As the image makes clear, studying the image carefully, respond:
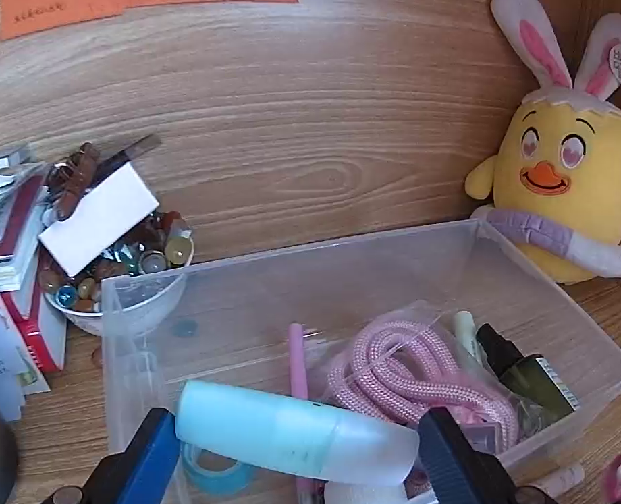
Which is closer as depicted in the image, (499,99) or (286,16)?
(286,16)

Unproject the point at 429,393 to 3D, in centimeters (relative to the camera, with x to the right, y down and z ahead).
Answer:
(6.4, 7.4, 20.6)

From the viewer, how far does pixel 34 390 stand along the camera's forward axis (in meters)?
0.220

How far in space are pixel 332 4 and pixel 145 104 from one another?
154 millimetres

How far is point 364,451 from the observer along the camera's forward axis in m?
0.107

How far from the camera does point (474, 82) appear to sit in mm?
351

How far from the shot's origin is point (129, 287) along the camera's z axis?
207 mm

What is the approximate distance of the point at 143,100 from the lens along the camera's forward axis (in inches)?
10.35

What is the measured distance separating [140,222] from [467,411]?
23.3cm

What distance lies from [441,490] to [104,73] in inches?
11.61

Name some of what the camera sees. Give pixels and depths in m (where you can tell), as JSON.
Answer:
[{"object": "clear plastic bin", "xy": [505, 283]}, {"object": "pale blue plastic bottle", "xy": [294, 437], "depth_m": 0.104}]

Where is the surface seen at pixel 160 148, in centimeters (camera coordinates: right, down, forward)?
(-10.9, -7.9, 28.7)

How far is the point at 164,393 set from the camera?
0.760ft

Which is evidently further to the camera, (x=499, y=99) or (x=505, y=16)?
(x=499, y=99)

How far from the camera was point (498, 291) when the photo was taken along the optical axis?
0.276 m

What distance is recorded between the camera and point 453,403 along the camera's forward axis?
0.200 m

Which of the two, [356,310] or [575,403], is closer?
[575,403]

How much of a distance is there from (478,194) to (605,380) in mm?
242
